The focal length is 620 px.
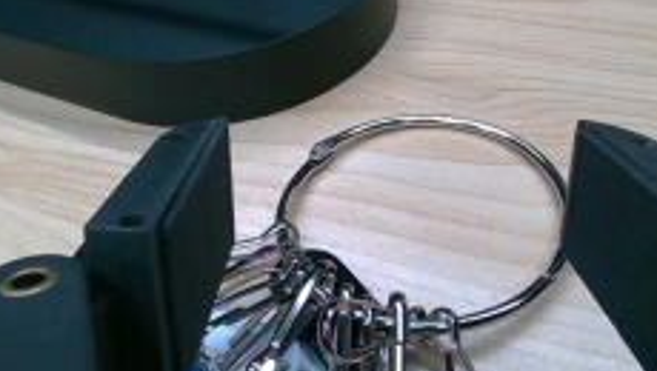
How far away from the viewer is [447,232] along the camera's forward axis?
0.182 meters

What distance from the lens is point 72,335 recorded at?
0.200 feet

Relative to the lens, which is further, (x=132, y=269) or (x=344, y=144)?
(x=344, y=144)

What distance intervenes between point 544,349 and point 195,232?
10.6 cm

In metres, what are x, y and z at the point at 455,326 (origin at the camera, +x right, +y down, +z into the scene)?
(0.030, 0.033, 0.149)

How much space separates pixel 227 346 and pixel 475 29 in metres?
0.167

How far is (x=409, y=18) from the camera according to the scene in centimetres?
26.2

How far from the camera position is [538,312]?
16.1 centimetres

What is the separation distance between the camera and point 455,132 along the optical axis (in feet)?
0.691

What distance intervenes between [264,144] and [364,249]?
0.059m

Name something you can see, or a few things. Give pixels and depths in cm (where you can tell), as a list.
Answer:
- ring [429, 121]
- tray [172, 87]: 21.5 cm

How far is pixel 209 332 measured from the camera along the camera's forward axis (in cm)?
15.3

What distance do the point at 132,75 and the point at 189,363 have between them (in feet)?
0.511

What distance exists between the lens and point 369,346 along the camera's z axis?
0.139m

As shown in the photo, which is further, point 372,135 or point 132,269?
point 372,135

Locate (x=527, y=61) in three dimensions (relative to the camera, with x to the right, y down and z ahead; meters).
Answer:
(0.076, -0.048, 0.233)

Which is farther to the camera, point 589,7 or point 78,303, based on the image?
point 589,7

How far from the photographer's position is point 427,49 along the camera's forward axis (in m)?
0.245
